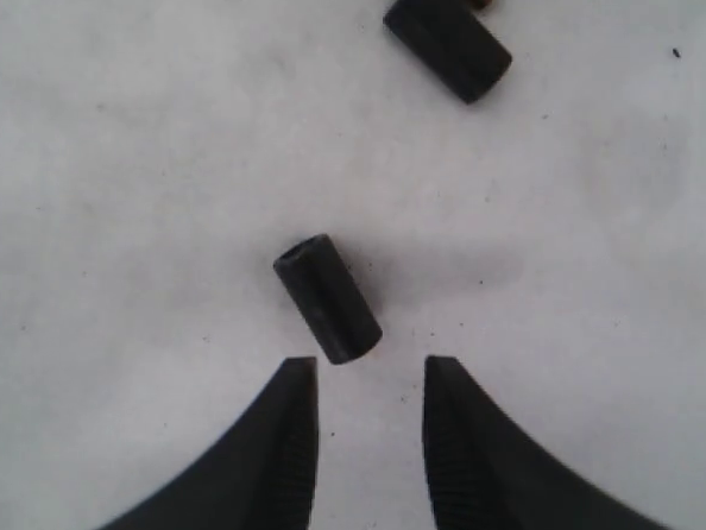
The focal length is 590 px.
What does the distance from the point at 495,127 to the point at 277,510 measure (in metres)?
0.13

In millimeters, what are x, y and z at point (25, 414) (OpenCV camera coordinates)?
(-91, 41, 168)

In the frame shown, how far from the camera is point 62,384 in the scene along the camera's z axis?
0.17m

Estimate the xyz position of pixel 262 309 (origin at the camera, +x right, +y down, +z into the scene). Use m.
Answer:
(-0.027, 0.013, 0.174)

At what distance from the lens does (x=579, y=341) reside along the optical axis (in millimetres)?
192

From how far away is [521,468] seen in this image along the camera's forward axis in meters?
0.08

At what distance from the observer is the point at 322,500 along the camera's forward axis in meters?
0.19

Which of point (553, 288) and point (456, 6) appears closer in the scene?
point (456, 6)

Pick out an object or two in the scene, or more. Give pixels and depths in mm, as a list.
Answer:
- white cloth [126, 130]: 160 mm

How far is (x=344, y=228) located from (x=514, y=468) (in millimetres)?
106

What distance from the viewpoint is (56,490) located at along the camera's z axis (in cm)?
17.3

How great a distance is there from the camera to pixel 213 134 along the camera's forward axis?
6.43 inches

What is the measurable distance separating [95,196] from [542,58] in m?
0.14

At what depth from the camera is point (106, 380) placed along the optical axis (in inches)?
6.69

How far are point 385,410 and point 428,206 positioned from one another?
0.214ft

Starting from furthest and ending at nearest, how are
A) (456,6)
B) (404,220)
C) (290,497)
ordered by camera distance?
1. (404,220)
2. (456,6)
3. (290,497)

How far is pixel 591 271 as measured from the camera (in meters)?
0.19

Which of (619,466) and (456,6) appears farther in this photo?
(619,466)
